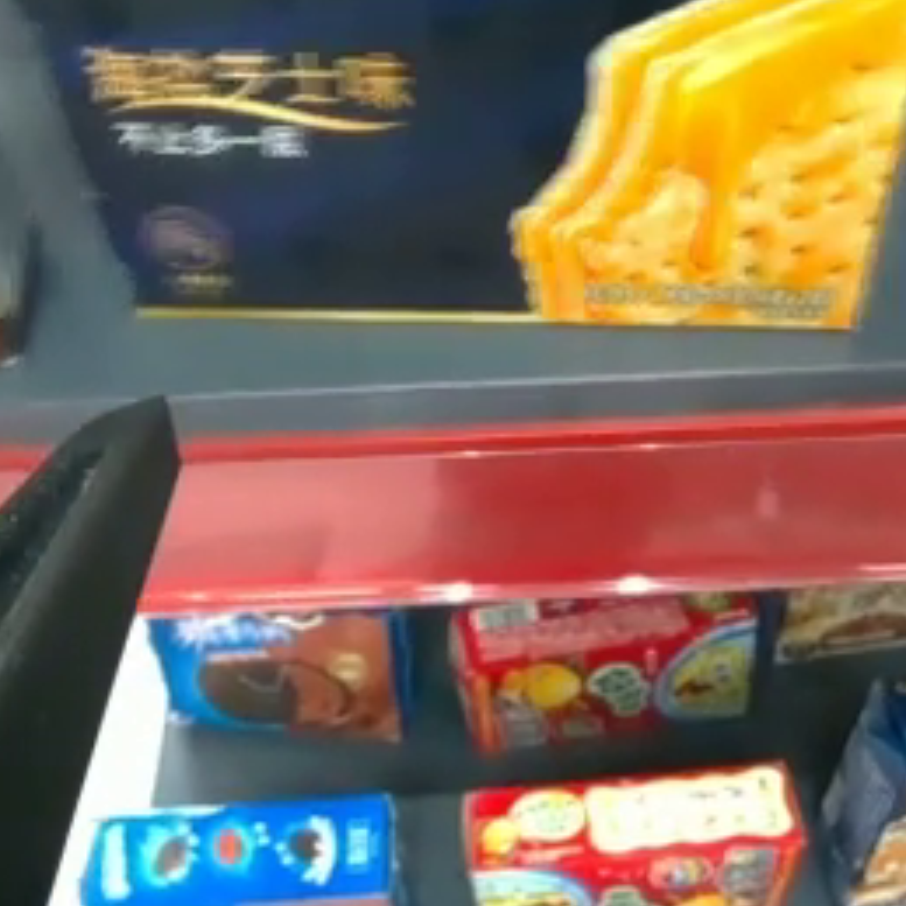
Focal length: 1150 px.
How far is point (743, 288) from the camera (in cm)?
23.6
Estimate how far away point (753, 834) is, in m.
0.495
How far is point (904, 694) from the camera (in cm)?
46.4
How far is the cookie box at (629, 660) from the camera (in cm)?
56.9
